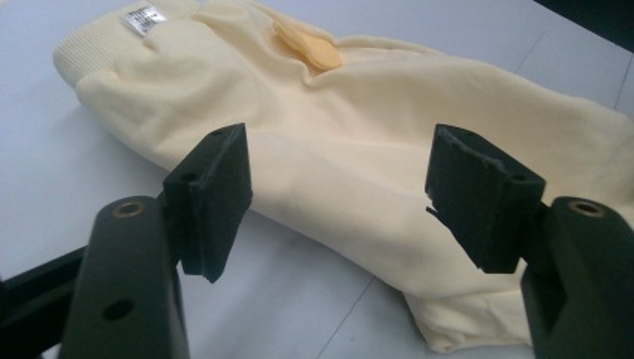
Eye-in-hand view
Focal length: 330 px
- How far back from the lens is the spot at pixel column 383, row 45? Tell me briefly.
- I'd say 23.4 centimeters.
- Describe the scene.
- A pale cream piece of clothing lies on a light, flat surface with a few thin lines across it. It has a ribbed end with a small white tag and a yellow-orange patch near its top edge. Two dark gripper fingers are open in front of it.
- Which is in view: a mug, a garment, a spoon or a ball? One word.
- Garment
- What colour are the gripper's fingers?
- Black
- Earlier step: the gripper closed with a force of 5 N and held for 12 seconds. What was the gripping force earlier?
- The gripping force was 5 N.
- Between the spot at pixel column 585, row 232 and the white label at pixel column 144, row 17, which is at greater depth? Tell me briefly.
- The white label at pixel column 144, row 17 is deeper.
